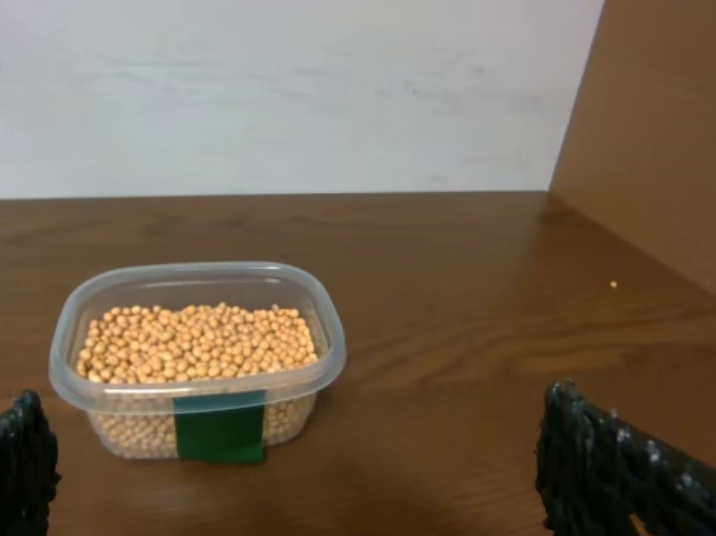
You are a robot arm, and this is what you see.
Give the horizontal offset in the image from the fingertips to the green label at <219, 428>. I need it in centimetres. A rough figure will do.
I'd say 4 centimeters left.
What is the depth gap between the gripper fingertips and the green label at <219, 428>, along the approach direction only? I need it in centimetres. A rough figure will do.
I'd say 13 centimeters.
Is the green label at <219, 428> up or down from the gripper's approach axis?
You'd move down.
